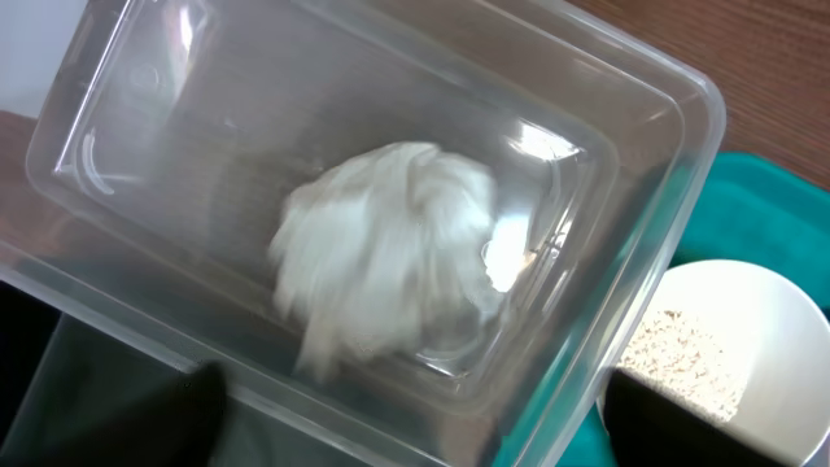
Input: Bucketing x into two bins where bin 0 is the left half, which does the part of the small white bowl @ (765, 317) fall in, column 0 or column 1?
Output: Column 1.
Input: Sweeping sideways from the photo's centre, which direction gets you to the teal tray @ (759, 222) before you hit the edge, right or left?
Output: Right.
